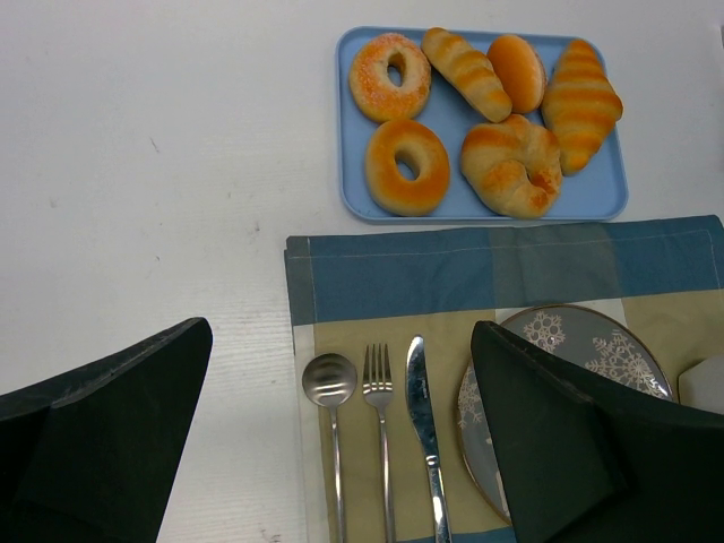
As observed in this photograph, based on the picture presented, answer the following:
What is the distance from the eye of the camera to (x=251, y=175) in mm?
433

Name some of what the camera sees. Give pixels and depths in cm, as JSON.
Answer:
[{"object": "blue-and-tan placemat", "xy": [375, 266], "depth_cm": 42.3}, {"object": "grey reindeer plate", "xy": [565, 339], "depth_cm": 42.1}, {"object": "blue tray", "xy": [606, 204], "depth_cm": 46.7}, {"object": "bread", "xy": [580, 104], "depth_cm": 44.3}]

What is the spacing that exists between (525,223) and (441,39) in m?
0.203

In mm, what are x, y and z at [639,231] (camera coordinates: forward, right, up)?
(464, 299, 50)

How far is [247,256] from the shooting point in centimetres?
41.6

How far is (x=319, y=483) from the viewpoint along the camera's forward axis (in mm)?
380

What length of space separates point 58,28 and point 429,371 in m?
0.508

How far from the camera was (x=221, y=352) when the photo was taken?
39.6cm

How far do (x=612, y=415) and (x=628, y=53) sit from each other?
59.8cm

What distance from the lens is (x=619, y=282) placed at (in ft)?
1.469

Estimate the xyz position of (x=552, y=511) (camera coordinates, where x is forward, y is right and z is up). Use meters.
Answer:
(0.090, 0.040, -0.048)

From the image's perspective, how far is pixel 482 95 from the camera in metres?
0.417

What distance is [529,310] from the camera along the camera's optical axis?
1.365 feet

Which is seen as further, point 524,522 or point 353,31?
point 353,31

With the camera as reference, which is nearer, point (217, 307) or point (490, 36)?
point (217, 307)

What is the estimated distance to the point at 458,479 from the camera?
0.391 metres

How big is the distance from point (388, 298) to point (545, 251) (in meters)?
0.171

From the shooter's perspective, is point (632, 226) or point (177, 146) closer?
point (177, 146)
